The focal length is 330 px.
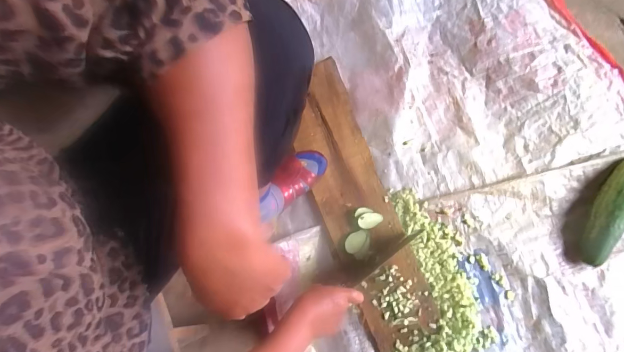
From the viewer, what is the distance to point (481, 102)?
2.499 ft

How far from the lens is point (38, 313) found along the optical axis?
0.645 feet

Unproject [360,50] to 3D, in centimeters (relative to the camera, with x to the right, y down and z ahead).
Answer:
(12.0, -30.7, 79.9)

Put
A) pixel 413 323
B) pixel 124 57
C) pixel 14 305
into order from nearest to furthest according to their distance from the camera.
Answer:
pixel 14 305, pixel 124 57, pixel 413 323

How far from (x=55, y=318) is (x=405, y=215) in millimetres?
595

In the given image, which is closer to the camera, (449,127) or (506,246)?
(506,246)

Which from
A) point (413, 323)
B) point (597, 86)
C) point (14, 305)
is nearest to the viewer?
point (14, 305)

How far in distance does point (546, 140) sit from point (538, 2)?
0.37 m

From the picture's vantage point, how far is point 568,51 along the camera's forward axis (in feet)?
2.48

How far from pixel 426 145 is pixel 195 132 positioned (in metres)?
0.61

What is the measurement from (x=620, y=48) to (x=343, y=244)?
0.85 m

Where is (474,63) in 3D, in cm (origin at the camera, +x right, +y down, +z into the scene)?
(39.5, -27.2, 78.0)

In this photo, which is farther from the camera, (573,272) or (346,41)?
(346,41)

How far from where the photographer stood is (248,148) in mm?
245

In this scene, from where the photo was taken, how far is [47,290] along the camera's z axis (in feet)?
0.66

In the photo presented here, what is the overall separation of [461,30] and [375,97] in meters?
0.28

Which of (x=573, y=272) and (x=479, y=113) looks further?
(x=479, y=113)

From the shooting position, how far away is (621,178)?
0.64 meters

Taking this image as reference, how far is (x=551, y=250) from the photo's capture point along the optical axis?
66.2cm

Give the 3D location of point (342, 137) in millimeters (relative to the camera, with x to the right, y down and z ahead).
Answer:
(70, -85, 726)

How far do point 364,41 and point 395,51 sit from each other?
3.19 inches

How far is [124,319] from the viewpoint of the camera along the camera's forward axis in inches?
12.53

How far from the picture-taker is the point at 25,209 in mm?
203
